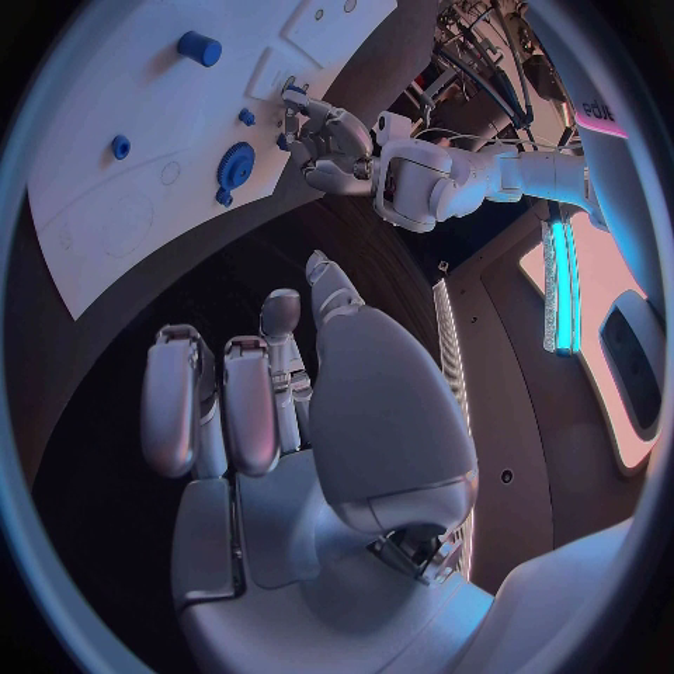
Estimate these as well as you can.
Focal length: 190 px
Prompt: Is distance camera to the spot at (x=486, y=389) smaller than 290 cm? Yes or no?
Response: Yes

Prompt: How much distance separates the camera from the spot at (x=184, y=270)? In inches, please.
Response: 10.9 in

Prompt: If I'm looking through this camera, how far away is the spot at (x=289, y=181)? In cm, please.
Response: 40.9 cm

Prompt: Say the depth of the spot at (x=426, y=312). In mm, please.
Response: 2078 mm

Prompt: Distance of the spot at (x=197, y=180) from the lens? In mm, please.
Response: 167 mm

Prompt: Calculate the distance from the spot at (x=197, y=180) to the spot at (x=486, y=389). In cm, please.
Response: 192.5 cm

